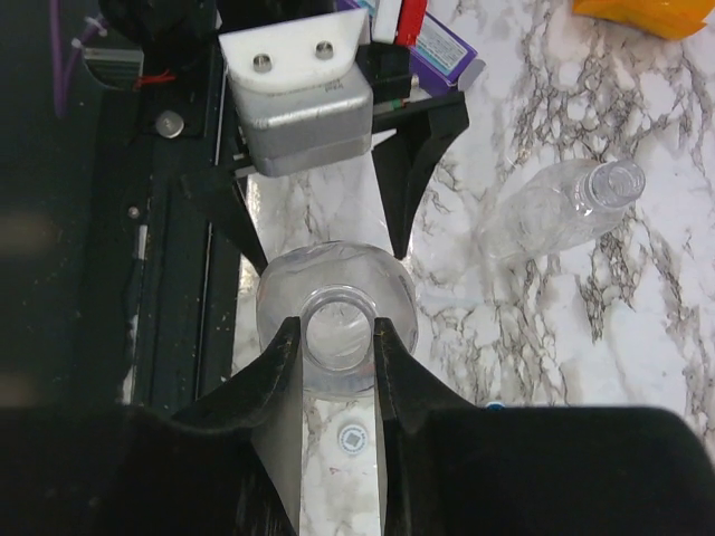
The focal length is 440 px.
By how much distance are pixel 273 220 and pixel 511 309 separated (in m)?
0.267

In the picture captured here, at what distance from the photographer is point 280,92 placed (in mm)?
133

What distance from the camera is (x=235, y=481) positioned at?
61 mm

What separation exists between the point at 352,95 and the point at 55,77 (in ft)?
1.610

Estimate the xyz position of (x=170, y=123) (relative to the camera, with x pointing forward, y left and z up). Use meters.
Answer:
(0.463, 0.202, 0.156)

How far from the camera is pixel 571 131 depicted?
485 mm

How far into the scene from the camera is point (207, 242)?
463mm

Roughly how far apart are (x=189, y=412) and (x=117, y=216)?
450 millimetres

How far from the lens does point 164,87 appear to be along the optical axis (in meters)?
0.468

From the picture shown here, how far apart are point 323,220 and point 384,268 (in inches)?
11.06

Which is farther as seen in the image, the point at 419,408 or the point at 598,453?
the point at 419,408

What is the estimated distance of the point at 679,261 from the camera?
47.2 cm

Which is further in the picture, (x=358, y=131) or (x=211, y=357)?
(x=211, y=357)

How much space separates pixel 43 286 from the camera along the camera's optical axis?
0.445 m

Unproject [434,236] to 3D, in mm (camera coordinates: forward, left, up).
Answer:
(467, -78, 36)

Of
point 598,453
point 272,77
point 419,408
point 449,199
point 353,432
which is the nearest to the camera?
point 598,453

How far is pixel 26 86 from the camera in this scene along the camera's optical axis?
1.530ft
